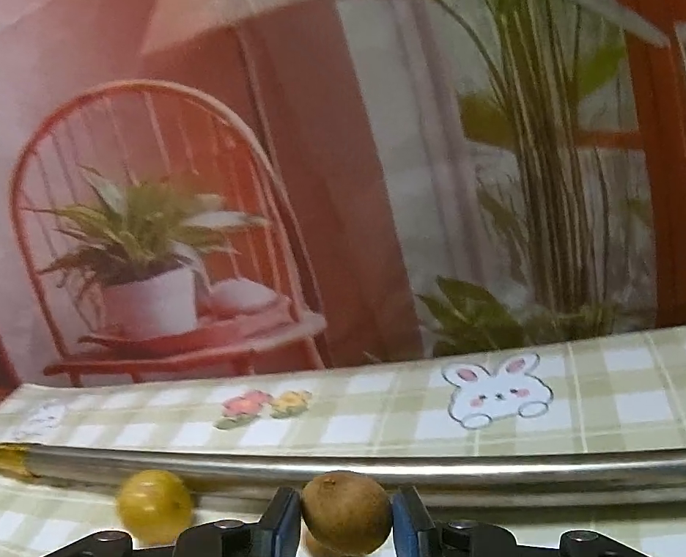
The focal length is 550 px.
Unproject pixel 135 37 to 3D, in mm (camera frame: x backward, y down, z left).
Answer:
(-582, -298, 244)

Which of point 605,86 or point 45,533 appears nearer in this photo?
point 45,533

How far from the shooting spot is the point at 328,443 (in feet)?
1.21

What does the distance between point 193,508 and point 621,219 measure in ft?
1.73

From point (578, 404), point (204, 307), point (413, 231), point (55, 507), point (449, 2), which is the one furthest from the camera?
point (204, 307)

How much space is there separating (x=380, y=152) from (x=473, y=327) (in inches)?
9.36

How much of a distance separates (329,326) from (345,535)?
1.854 feet

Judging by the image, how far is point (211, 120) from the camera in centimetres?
61.0

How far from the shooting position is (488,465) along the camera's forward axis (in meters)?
0.27

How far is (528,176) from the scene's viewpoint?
0.57 metres

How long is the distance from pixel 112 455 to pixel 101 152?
0.43 meters

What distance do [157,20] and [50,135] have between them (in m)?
0.22

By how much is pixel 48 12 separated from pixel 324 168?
431mm

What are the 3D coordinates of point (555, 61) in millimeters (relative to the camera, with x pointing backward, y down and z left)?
(-521, -237, -220)

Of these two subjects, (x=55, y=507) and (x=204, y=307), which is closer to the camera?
(x=55, y=507)

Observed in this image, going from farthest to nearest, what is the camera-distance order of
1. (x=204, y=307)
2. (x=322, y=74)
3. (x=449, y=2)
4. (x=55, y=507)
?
(x=204, y=307) > (x=322, y=74) > (x=449, y=2) > (x=55, y=507)

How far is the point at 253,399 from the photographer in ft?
1.51

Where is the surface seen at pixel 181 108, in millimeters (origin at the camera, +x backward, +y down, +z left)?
(-610, -205, 188)

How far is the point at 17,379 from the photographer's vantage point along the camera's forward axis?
84.2 cm

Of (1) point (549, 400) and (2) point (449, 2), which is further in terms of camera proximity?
(2) point (449, 2)

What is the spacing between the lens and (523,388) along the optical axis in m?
0.38

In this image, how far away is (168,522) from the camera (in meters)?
0.29

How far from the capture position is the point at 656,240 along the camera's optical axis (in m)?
0.56
